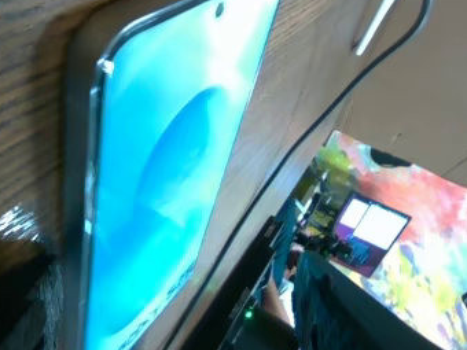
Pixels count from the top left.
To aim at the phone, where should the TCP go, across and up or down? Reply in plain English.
Shift 0.0 inches left and 1.9 inches up.
